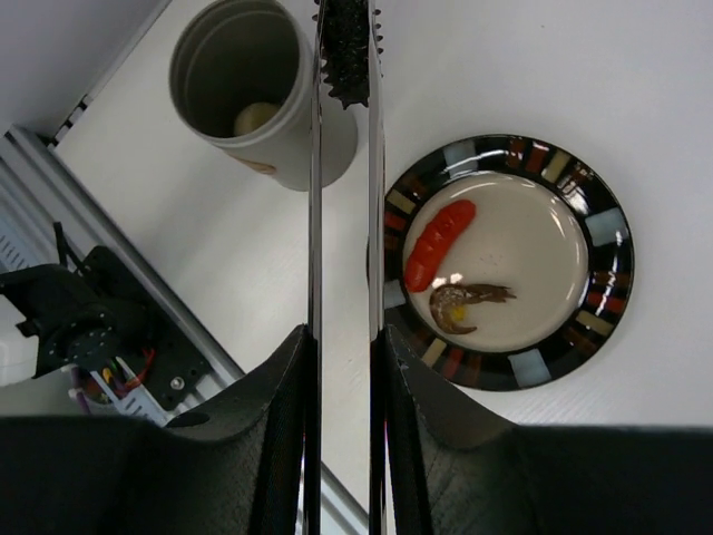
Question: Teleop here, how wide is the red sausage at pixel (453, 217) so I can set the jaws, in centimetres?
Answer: roughly 2.6 centimetres

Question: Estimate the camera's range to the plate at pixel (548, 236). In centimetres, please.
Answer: The depth is 38.2 centimetres.

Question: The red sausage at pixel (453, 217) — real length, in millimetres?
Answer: close to 93 millimetres

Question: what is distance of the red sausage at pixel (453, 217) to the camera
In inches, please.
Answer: It's roughly 15.0 inches from the lens.

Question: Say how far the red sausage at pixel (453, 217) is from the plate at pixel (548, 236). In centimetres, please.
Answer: Just about 8.5 centimetres.

